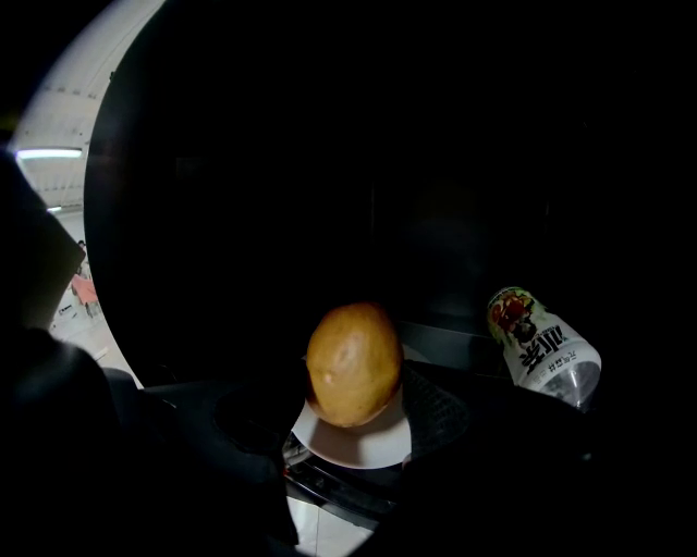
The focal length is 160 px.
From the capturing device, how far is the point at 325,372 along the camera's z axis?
0.085 m

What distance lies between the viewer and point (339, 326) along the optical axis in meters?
0.094

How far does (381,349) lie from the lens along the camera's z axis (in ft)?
0.292

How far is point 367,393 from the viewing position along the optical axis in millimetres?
80

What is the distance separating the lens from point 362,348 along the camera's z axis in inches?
3.37

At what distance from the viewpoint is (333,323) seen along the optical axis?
96 mm

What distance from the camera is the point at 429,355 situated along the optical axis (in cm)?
26.2

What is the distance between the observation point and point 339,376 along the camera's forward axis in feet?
0.270

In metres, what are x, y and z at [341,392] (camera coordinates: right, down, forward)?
(-0.006, 0.063, 0.081)

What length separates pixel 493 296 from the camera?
0.210m
